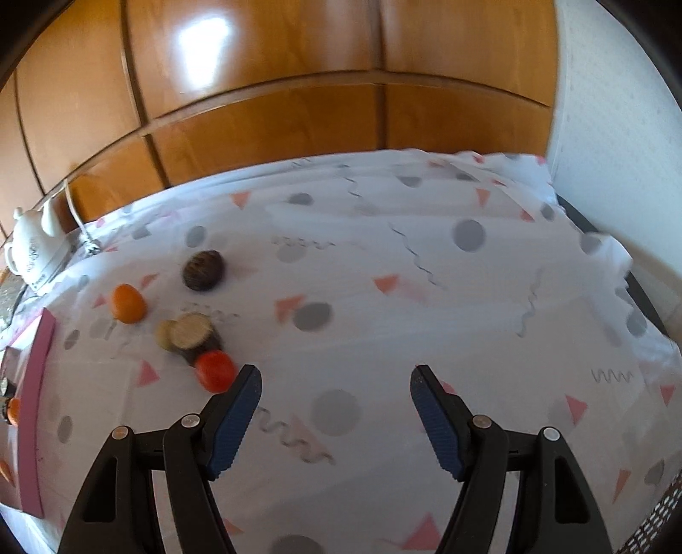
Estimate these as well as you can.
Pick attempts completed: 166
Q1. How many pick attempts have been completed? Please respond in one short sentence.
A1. A total of 166 pick attempts have been completed.

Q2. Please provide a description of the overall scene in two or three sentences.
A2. A table is covered with a white cloth patterned with grey circles, pinkish triangles and squiggly lines, and several small rounded objects rest on its left side. A white teapot and part of a pink-edged container are visible at the left edge, with curved wooden panelling behind the table. Two dark gripper fingers extend into the view from the bottom.

Q3. Quick one: how much further out is the patterned tablecloth at pixel (x=384, y=264) than the red fruit at pixel (x=215, y=371)? A rough figure will do.
A3. Looks like 3 inches.

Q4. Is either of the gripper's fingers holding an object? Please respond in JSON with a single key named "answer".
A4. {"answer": "no"}

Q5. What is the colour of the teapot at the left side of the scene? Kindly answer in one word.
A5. White

